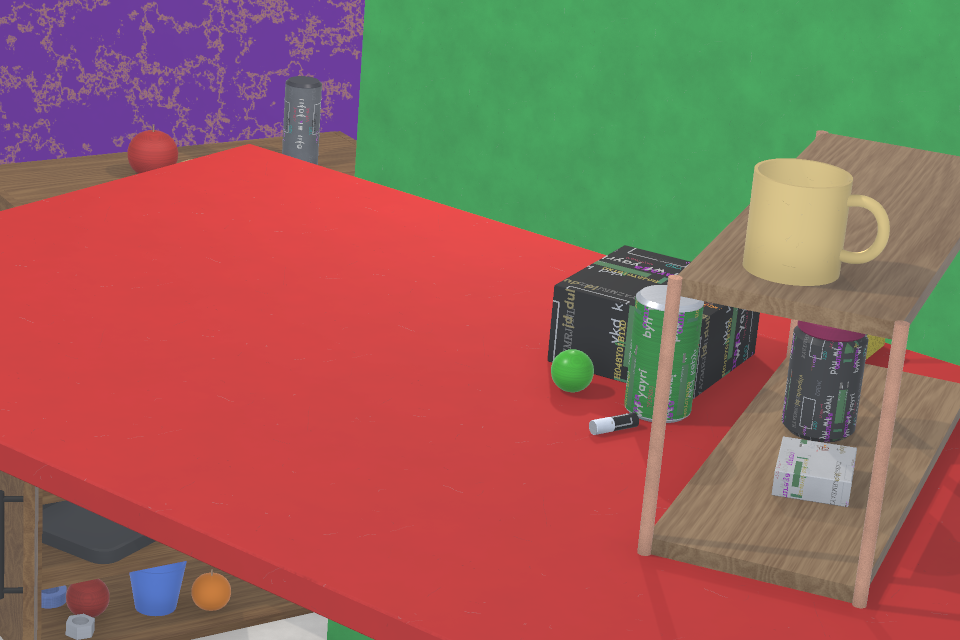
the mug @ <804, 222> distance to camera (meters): 1.87
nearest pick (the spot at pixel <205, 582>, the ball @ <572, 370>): ball @ <572, 370>
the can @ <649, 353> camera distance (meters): 2.22
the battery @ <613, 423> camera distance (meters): 2.20
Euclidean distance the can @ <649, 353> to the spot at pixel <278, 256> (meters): 0.56
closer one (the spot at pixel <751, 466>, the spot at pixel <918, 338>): spot at pixel <751, 466>
